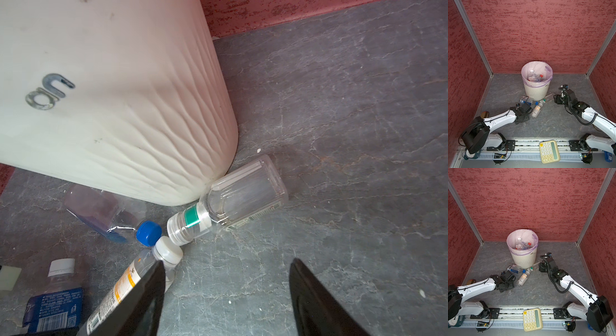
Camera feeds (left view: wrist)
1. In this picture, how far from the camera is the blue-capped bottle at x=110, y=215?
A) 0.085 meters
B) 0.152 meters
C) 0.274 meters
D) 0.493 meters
C)
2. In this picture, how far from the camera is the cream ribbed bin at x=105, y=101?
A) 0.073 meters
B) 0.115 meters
B)
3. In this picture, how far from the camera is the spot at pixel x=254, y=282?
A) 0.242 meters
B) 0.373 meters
A)
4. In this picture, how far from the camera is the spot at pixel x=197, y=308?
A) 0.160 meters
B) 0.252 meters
B)
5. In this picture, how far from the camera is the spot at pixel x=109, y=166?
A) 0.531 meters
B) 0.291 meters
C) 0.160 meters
C)
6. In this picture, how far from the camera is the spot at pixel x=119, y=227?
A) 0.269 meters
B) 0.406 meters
A)
